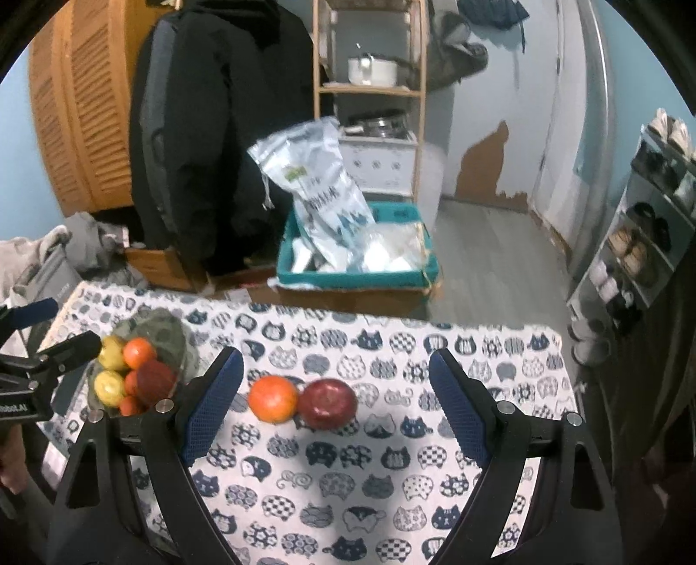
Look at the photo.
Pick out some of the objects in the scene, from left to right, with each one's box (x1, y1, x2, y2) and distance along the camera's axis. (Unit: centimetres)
- orange fruit: [119, 396, 143, 416], 28.5 cm
- orange fruit: [122, 338, 157, 369], 34.0 cm
- orange fruit: [124, 370, 137, 396], 31.3 cm
- black jacket: [164, 0, 313, 274], 44.9 cm
- orange fruit: [248, 376, 299, 424], 29.9 cm
- teal plastic basket: [277, 202, 439, 289], 73.3 cm
- dark red fruit: [298, 379, 358, 430], 29.4 cm
- white pot: [348, 55, 398, 87], 56.1 cm

